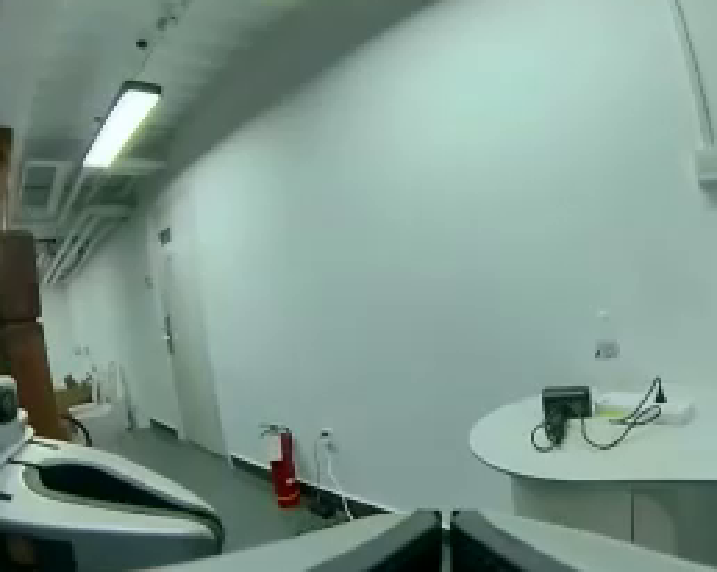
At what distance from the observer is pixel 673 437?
62.5 cm

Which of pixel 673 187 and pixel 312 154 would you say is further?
pixel 312 154

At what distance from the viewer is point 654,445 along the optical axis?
2.021ft

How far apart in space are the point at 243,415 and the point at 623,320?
7.846ft

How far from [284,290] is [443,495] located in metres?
1.262

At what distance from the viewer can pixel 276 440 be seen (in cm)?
220.2

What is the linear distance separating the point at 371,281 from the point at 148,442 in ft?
11.175

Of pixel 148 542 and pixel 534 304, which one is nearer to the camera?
pixel 148 542

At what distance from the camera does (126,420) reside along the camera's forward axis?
4863mm

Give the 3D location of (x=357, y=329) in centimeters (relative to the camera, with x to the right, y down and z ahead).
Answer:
(-0.9, 18.5, 181.6)

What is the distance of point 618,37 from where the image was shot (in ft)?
3.116

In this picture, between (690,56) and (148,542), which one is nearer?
(148,542)

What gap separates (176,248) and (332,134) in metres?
1.977

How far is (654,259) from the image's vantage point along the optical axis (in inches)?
36.93

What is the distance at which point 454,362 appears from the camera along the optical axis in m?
1.454

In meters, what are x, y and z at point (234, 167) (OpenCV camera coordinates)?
(-0.745, -0.697, 2.507)

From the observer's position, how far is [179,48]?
2.199 meters

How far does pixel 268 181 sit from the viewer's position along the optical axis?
2.247 m

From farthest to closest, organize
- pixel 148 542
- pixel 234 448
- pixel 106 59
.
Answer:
pixel 234 448 → pixel 106 59 → pixel 148 542

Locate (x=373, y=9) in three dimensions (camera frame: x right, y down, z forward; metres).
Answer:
(0.022, -1.164, 1.627)

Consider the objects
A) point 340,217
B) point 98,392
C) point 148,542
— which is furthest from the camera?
point 98,392

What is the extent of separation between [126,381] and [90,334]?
2.944 feet

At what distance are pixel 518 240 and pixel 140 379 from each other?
4.547 metres
